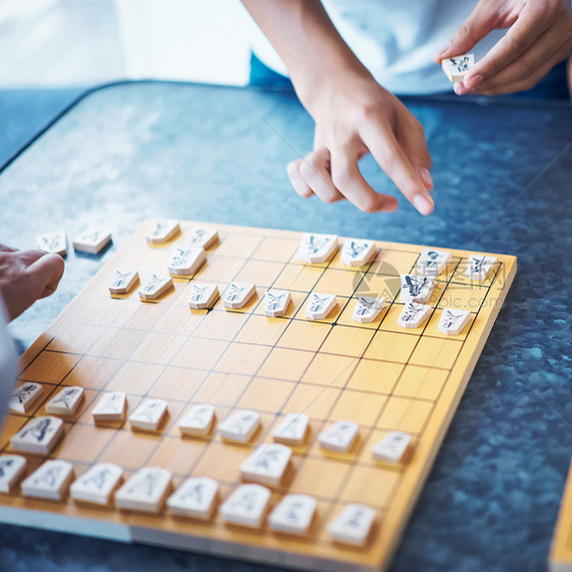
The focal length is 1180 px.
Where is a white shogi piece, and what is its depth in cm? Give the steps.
Pixel: (145, 490)
Endpoints: (117, 506), (172, 474)
Apparent span = sqrt((172 - 117)**2 + (506 - 474)**2) = 64 px
Physical span ~ 3.3 cm
Depth = focal length * physical span / apparent span = 1180 * 3.3 / 64 = 60.8 cm
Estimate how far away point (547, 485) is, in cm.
62.6
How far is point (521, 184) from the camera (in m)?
0.873
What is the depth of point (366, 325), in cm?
72.2
